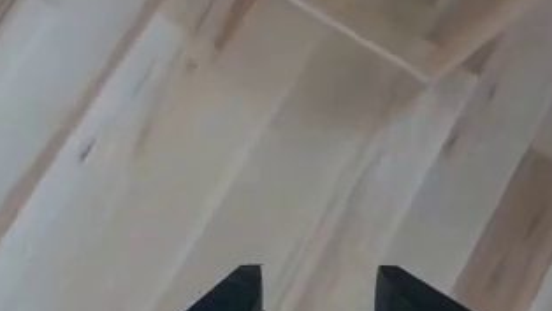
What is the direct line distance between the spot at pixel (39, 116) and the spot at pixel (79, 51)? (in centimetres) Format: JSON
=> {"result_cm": 4.2}
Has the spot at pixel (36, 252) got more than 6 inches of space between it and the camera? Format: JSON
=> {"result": true}
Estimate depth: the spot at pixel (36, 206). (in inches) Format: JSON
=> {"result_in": 11.8}
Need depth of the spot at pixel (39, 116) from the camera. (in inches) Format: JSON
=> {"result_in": 12.2}
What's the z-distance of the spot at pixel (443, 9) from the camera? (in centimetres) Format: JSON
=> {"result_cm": 34.5}
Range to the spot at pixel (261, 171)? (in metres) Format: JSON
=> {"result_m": 0.316}
